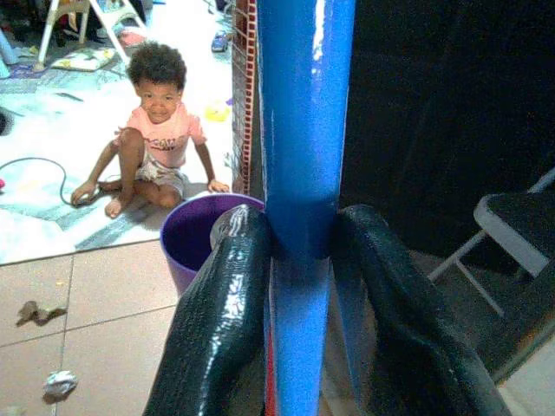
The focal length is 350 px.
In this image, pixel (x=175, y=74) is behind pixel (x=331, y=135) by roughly 1.013 meters.
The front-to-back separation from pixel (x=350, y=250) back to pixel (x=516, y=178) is 0.860 meters.
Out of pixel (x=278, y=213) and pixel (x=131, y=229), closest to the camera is pixel (x=278, y=213).
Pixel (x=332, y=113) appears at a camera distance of 0.080 meters.
